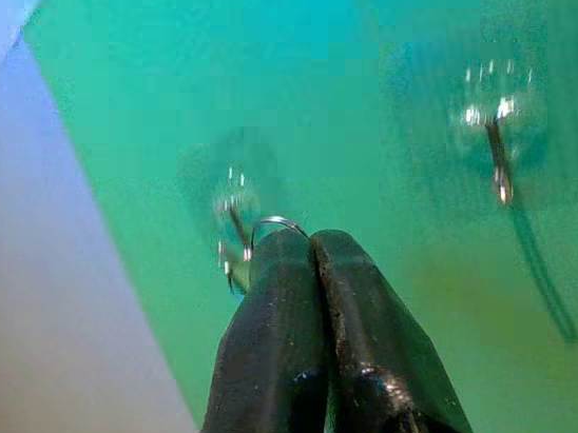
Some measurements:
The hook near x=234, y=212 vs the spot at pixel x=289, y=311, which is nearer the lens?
spot at pixel x=289, y=311

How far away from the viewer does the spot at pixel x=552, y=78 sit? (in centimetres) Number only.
11.3

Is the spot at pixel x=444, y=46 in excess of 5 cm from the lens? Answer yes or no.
yes

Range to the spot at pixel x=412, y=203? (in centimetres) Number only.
14.1

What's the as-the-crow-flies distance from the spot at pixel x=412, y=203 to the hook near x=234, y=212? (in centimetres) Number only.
7.5

